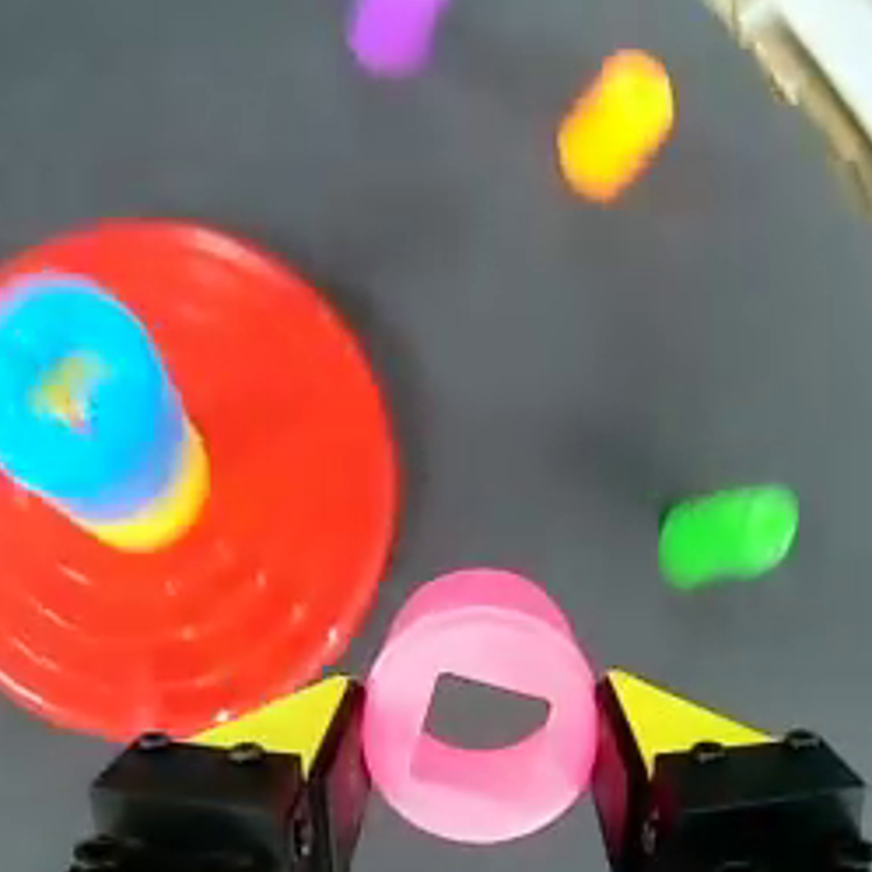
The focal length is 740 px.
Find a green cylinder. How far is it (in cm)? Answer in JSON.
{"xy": [723, 534], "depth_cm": 25.5}
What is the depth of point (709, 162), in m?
0.339
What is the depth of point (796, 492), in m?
0.314
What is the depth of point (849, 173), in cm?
152.3
